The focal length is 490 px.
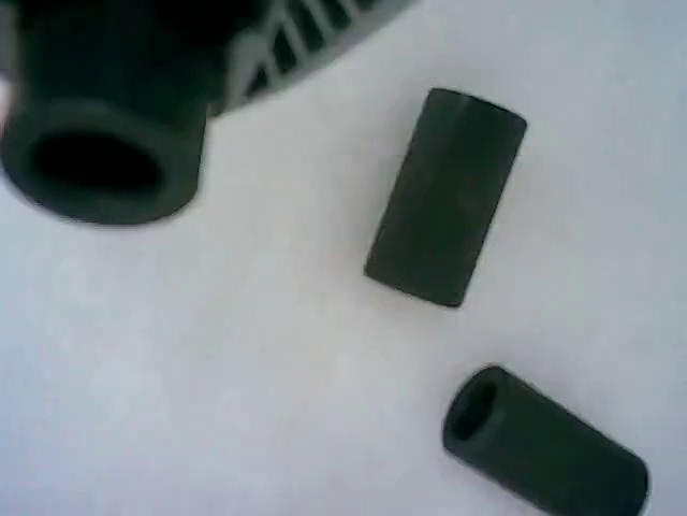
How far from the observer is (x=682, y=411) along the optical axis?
0.181 m

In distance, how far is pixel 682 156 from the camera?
19.7 centimetres

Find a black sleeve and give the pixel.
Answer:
(102, 156)

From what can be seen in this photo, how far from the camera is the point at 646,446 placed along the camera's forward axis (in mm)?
180

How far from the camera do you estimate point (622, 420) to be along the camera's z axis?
0.182m

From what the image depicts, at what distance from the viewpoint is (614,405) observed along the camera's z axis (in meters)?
0.183

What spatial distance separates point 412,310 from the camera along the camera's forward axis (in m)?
0.197

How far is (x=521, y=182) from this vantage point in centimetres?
20.2

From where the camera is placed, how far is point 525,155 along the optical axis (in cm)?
20.4
